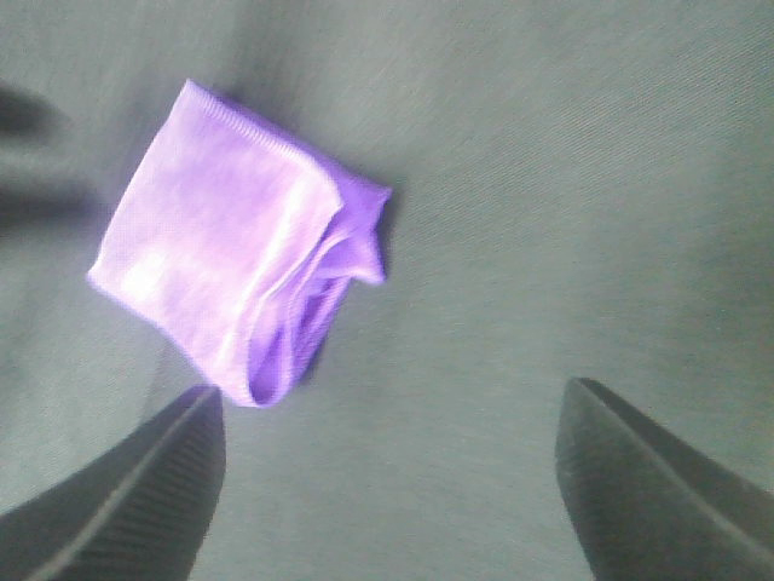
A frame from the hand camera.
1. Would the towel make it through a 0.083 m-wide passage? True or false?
False
